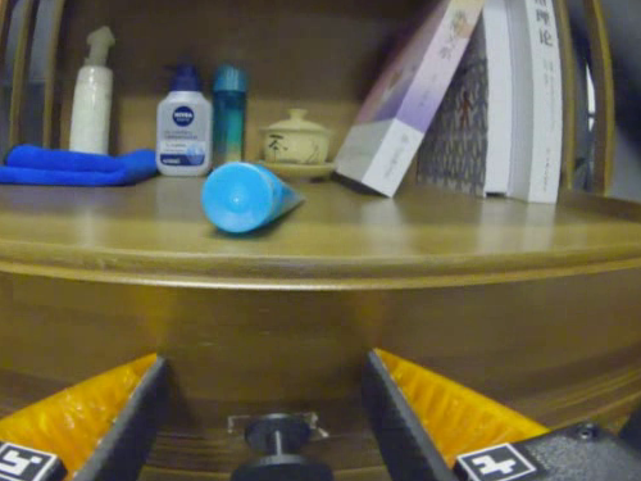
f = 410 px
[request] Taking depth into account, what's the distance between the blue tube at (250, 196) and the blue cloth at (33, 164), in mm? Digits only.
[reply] 263
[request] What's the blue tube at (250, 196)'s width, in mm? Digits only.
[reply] 34
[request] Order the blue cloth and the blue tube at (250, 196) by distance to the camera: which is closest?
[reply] blue tube
